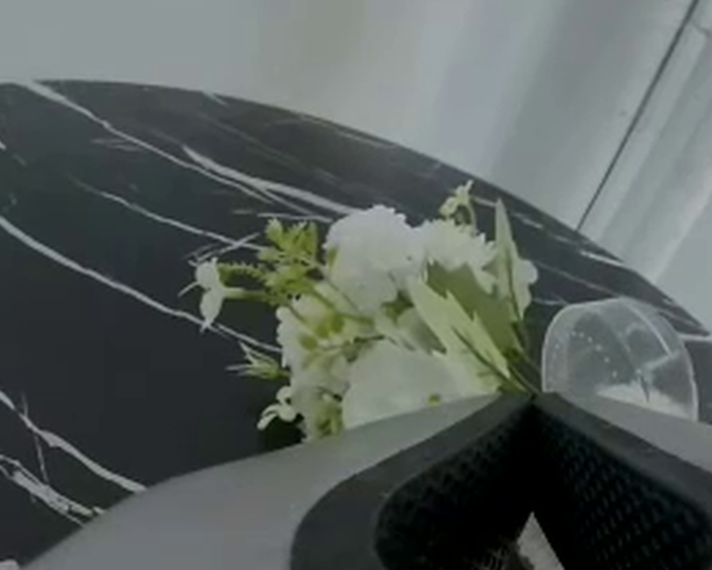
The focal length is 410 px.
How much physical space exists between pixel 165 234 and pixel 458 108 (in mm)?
662

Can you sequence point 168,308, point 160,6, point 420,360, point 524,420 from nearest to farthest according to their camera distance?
point 524,420, point 420,360, point 168,308, point 160,6

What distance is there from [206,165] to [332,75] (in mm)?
305

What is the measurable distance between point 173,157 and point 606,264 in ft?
1.472

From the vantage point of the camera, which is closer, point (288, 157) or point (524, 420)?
point (524, 420)

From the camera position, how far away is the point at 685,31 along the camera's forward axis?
444mm

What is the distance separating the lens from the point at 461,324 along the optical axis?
160 millimetres

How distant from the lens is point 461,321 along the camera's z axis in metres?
0.161

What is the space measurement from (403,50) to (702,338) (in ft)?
1.940

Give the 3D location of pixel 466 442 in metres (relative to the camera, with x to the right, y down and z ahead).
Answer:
(0.022, 0.034, 0.087)

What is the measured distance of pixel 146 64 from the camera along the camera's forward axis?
16.90 inches

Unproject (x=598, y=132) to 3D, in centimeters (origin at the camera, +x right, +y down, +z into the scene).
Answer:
(41.3, -26.1, 60.2)

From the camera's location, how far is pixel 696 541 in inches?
1.80

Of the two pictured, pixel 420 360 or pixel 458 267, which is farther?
pixel 458 267

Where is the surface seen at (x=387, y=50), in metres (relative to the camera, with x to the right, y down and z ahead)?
(0.029, -0.356, 0.583)

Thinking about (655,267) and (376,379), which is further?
(655,267)

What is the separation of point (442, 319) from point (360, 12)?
0.534m

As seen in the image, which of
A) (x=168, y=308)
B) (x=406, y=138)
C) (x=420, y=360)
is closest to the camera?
(x=420, y=360)

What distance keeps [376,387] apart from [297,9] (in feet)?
1.651

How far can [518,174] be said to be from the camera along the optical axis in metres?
0.913

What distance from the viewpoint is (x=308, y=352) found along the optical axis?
0.154m

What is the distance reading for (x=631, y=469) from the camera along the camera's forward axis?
0.063 m

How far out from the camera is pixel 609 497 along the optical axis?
0.070 metres
